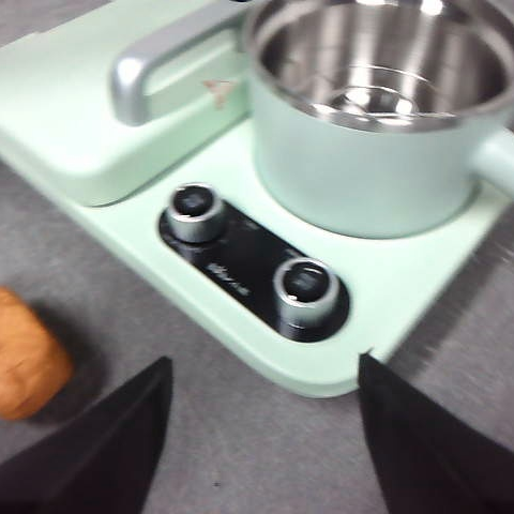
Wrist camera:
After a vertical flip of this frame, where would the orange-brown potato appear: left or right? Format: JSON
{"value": "left"}
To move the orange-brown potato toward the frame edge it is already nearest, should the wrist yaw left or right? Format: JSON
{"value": "right"}
